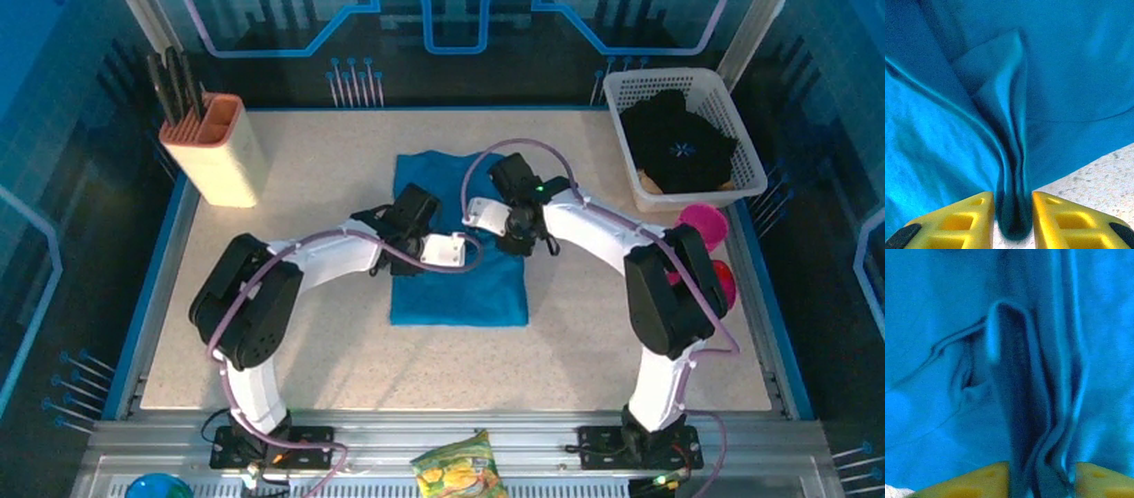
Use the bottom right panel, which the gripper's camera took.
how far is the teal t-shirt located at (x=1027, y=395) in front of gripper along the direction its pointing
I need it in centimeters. I'd say 2.9 centimeters.
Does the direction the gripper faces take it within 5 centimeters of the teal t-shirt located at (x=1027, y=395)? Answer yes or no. yes
